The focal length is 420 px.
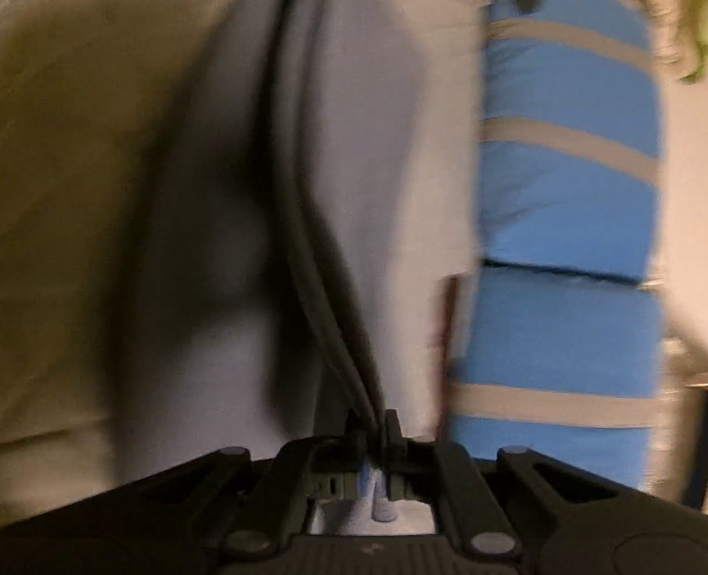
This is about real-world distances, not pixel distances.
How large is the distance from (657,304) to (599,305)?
4.71 inches

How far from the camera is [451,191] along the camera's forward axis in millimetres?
442

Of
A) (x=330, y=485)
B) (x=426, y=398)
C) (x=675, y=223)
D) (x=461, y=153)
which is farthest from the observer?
(x=675, y=223)

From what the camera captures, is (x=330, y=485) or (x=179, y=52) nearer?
(x=330, y=485)

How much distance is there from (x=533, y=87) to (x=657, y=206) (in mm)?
273

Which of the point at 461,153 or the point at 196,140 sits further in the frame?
the point at 461,153

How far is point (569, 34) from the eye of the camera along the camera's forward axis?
527 mm

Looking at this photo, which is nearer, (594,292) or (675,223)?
(594,292)

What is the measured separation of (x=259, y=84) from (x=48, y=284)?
0.347 ft

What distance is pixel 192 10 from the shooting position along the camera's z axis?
0.13 metres

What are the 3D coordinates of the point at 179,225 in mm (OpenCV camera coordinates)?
(-60, -22, 135)

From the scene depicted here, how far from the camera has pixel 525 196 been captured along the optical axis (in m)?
0.54

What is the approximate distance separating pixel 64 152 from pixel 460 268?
1.506 ft

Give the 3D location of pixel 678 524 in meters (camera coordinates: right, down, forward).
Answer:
(0.053, 0.037, 0.044)

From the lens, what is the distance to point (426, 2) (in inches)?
15.04

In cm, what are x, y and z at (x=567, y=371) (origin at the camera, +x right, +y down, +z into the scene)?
(28.5, 10.9, 49.8)

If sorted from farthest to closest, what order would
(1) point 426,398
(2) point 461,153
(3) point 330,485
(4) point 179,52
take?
(2) point 461,153, (1) point 426,398, (4) point 179,52, (3) point 330,485

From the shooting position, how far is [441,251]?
1.459 ft

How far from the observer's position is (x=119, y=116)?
11.6 cm

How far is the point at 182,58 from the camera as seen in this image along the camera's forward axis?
132 mm

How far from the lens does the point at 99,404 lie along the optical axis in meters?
0.12
